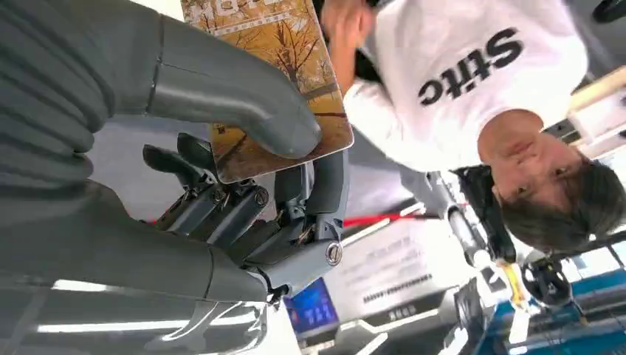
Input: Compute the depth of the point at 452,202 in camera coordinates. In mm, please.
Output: Somewhere near 1813 millimeters.
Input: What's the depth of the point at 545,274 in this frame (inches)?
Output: 67.1 inches.
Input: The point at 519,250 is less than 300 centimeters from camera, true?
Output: yes
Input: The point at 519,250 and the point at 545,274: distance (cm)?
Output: Just about 22.1 centimeters.
